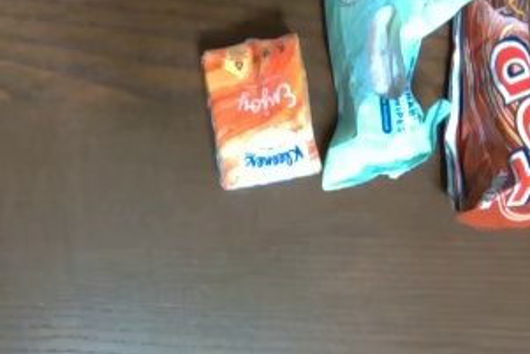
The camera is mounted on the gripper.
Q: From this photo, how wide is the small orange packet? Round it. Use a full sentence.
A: The width of the small orange packet is 5 centimetres.
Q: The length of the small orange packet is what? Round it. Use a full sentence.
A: In the real world, the longest dimension of the small orange packet is about 7 centimetres.
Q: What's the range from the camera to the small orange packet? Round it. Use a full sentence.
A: From the look of it, the small orange packet is 29 centimetres from the camera.
